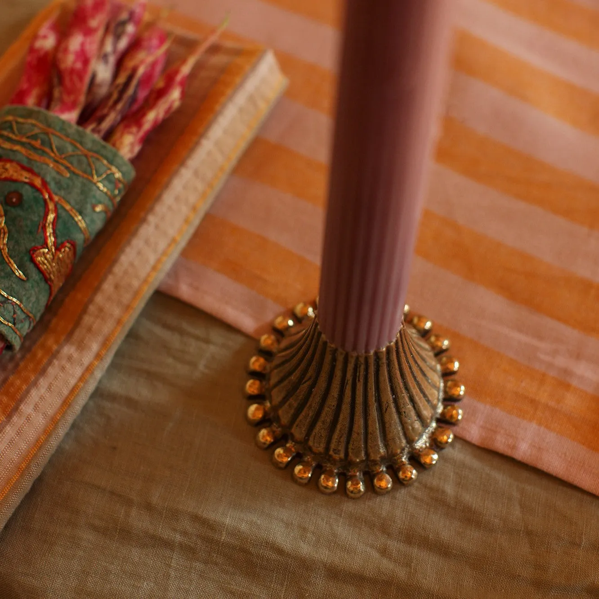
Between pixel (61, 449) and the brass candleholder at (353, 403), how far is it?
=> 8.0 cm.
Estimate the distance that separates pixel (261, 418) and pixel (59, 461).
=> 5.5 cm.
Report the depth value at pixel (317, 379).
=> 27.3 cm.
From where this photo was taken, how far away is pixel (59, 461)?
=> 28.2 cm.
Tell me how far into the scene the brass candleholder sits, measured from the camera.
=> 27.1 cm.
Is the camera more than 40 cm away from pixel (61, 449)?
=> No.
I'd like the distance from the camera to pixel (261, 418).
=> 28.6 cm.
